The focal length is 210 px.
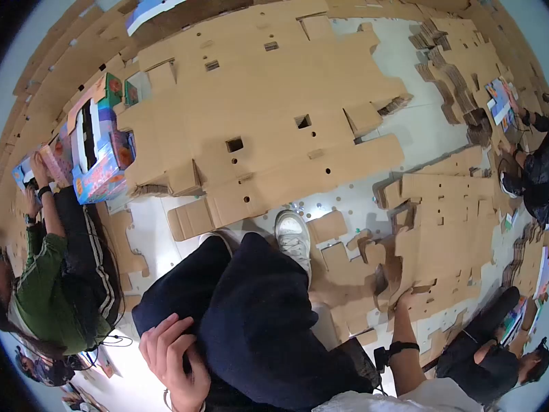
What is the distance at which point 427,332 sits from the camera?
0.684 meters

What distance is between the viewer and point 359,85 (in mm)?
471

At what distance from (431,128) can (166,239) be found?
1.130m

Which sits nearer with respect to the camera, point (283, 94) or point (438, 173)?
point (283, 94)

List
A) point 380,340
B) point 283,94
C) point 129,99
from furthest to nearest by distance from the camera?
1. point 380,340
2. point 129,99
3. point 283,94

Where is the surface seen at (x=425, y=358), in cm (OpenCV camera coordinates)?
(81.4, 86.7, 70.6)

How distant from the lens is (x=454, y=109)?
1.883ft

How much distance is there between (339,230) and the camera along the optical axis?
26.16 inches

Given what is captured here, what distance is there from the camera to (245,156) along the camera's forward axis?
48.9cm

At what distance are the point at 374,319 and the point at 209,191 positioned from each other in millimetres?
767

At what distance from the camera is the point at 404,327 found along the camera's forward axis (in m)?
0.413

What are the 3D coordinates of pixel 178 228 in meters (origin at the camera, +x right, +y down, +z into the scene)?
(-0.233, 0.055, 0.472)

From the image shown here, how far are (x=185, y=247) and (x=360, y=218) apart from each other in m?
0.613

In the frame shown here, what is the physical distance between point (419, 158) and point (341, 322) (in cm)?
69.9

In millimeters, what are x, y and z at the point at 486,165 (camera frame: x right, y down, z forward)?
(1032, -194, 616)

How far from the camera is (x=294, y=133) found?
0.485 metres

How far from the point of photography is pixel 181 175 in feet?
1.591

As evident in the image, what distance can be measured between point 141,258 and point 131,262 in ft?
0.215

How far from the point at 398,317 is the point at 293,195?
459mm

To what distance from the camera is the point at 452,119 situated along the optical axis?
612 millimetres

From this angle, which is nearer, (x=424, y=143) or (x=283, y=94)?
(x=283, y=94)

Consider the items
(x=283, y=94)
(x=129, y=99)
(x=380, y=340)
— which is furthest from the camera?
(x=380, y=340)

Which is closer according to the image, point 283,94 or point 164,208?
point 283,94
